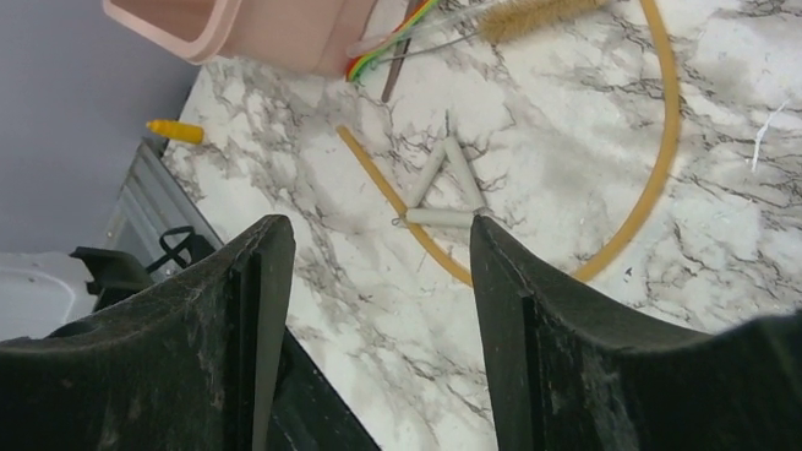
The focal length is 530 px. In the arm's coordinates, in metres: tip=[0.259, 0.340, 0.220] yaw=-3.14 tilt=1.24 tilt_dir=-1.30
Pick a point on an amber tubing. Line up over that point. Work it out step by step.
Amber tubing: at (440, 255)
Going straight down, the gripper lands at: (611, 267)
Offset right in the picture: about -0.114 m
Offset up in the picture: about 0.014 m
Picture right, in the arm's axes = (cos(yaw), sin(yaw)) = (cos(-3.14), sin(-3.14)) = (-1.000, -0.002)
Picture up, in the arm's axes = (-sin(yaw), cos(yaw)) = (0.002, -1.000)
Move = offset right * picture right + offset up * picture up = -0.114 * (-1.000, -0.002) + 0.014 * (0.002, -1.000) = (0.114, -0.014) m
Target = tip + move = (0.259, 0.340) + (0.114, -0.014) = (0.373, 0.326) m
Length of the move = sqrt(0.114^2 + (-0.014)^2) = 0.115 m
Lined up already (within 0.02 m)? 0.115 >= 0.02, so no
